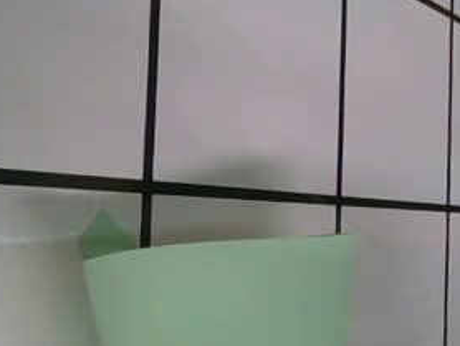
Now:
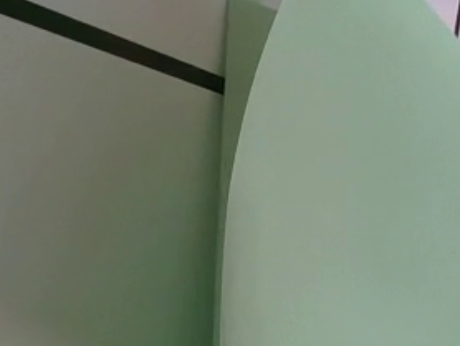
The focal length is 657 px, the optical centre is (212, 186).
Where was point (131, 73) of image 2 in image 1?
[5, 194]
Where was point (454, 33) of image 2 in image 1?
[336, 79]
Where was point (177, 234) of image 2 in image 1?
[71, 316]
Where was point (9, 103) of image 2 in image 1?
out of view
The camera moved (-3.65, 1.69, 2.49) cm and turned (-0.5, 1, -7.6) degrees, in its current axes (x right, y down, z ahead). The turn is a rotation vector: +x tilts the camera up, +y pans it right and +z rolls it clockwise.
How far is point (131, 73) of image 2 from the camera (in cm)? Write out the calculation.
Same point in image 1: (5, 194)
Lens distortion: small
With the camera's turn undone = (5, 194) rotated by (0.5, -1, 7.6) degrees = (-7, 160)
Shift in x = -7 − 131 = -138 px
Pixels from centre = -7 − 212 = -219 px
Depth = (focal length × move right − pixels from centre × move ahead) ÷ shift = (657 × (-3.65) − (-219) × 2.49) ÷ (-138) = (-2398.05 − (-545.31)) ÷ (-138) = -1852.74 ÷ (-138) = 13.4 cm
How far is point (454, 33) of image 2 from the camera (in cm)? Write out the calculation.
Same point in image 1: (336, 79)
Lens distortion: small
With the camera's turn undone = (336, 79) rotated by (0.5, -1, 7.6) degrees = (338, 90)
Shift in x = 338 − 454 = -116 px
Pixels from centre = 338 − 212 = 126 px
Depth = (focal length × move right − pixels from centre × move ahead) ÷ shift = (657 × (-3.65) − 126 × 2.49) ÷ (-116) = (-2398.05 − 313.74) ÷ (-116) = -2711.79 ÷ (-116) = 23.4 cm
